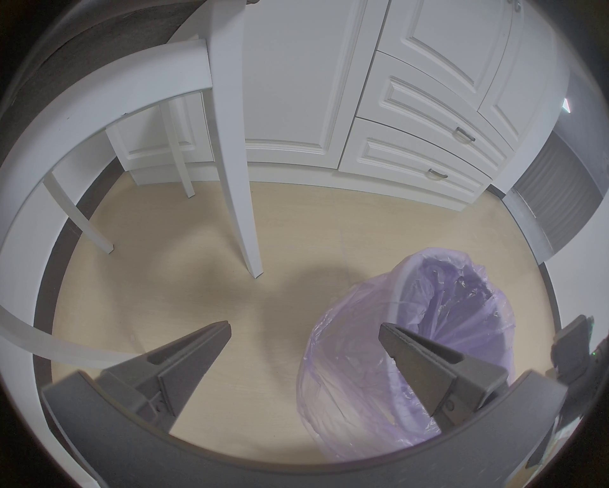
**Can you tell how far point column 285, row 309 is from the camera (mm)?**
342 millimeters

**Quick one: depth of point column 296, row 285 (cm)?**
37.4 centimeters

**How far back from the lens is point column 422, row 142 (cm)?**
40.1 centimeters

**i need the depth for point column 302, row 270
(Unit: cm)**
39.6 centimeters

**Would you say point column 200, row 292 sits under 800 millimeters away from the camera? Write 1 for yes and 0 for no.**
1

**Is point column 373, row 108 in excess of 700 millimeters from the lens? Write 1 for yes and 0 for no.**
0

